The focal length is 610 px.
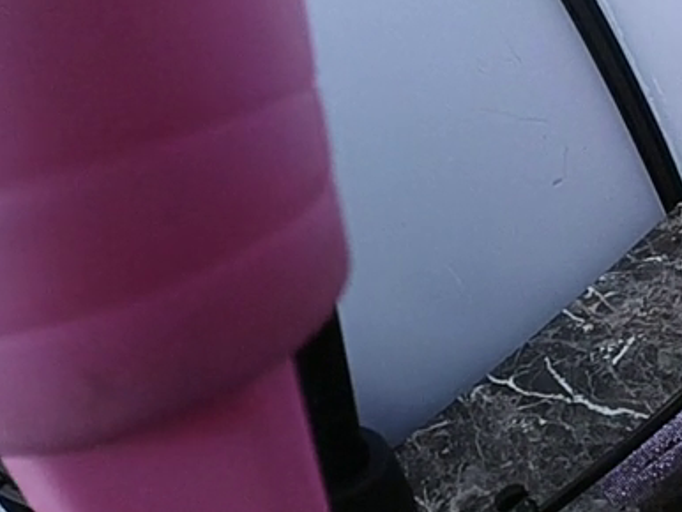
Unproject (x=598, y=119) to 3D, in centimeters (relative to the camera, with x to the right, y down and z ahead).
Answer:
(32.8, -17.6, 71.5)

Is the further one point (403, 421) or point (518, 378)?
point (403, 421)

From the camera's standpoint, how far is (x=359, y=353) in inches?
26.53

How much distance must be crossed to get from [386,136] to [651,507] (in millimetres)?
452

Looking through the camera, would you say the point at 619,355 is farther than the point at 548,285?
No

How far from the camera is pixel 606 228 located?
2.425 ft

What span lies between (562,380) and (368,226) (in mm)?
262

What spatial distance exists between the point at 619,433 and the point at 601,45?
18.93 inches

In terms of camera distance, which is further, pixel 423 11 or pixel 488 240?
pixel 488 240

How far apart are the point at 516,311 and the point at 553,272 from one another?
0.070 meters

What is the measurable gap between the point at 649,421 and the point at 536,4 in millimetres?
547

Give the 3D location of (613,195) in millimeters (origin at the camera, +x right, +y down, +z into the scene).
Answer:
(357, -80, 735)

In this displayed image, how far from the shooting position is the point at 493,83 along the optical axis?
67.2 centimetres

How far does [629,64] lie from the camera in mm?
683

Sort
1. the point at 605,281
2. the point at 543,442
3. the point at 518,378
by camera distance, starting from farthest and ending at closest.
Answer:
1. the point at 605,281
2. the point at 518,378
3. the point at 543,442

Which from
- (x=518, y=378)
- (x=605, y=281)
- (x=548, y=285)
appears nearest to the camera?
(x=518, y=378)

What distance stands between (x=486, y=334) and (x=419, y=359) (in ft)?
0.296

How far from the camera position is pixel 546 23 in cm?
67.9

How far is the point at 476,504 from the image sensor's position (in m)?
0.491

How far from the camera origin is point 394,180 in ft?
2.155

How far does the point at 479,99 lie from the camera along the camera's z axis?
26.38 inches

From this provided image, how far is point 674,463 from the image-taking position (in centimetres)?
34.8

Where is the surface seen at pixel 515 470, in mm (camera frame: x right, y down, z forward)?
(153, 191, 500)
